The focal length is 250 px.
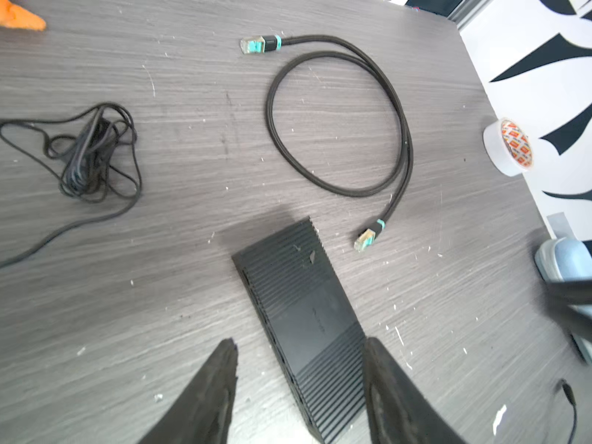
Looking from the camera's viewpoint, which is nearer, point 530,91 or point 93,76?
point 93,76

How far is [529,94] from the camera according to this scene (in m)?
0.455

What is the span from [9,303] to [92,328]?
4.4 centimetres

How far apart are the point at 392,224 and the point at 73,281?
0.282 metres

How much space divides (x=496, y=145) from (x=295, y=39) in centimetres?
35.5

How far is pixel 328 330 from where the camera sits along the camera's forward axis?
0.637 ft

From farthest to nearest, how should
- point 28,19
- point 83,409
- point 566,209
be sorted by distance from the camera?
point 566,209 → point 28,19 → point 83,409

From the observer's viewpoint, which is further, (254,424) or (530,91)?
(530,91)

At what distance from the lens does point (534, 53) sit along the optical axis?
438mm

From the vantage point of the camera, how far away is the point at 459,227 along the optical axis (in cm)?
32.9

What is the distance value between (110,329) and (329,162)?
8.89 inches

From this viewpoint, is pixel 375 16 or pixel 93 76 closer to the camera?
pixel 93 76

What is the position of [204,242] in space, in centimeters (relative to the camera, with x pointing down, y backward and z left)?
(1.4, -19.7, 7.2)

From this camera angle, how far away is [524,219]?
1.309 feet

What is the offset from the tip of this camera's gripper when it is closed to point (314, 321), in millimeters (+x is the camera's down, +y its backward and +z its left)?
(23, -95, -14)

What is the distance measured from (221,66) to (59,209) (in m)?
0.178

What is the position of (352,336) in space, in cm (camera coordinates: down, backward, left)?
(8.4, -20.1, -4.5)

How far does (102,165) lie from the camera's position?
0.170 m

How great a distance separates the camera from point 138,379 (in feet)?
0.531

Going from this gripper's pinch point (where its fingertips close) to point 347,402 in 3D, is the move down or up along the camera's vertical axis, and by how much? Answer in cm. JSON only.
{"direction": "down", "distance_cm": 7.5}

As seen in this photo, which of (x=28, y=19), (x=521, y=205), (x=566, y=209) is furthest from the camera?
(x=566, y=209)

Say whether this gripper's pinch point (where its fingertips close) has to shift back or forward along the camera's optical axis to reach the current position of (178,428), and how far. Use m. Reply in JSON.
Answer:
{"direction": "back", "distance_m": 0.038}

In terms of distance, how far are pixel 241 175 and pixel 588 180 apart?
22.76 inches

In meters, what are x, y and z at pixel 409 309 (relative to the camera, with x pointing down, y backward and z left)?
(0.084, -0.262, -0.118)

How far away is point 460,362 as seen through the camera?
272mm

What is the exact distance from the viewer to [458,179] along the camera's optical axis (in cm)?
35.5

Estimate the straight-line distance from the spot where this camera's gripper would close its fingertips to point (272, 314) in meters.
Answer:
0.086
